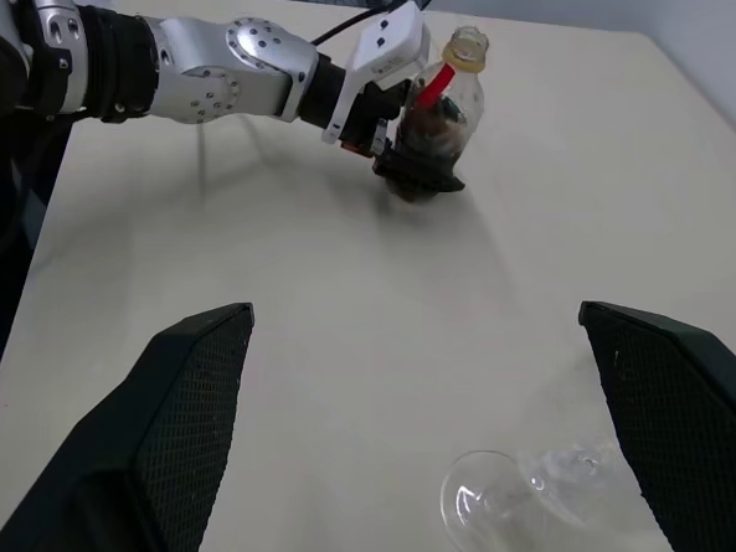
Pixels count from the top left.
The camera is separated from pixel (495, 500) by twelve inches.
The estimated distance from pixel (164, 150) to pixel (456, 469) is fourteen inches.
Straight-line distance, pixel (689, 433) to pixel (454, 53): thirteen inches.
Of pixel (164, 150) and pixel (454, 53), the shallower in depth is pixel (454, 53).
The distance between the lens and pixel (227, 83) is thirteen inches.
The distance from the camera to pixel (689, 433) is three inches.
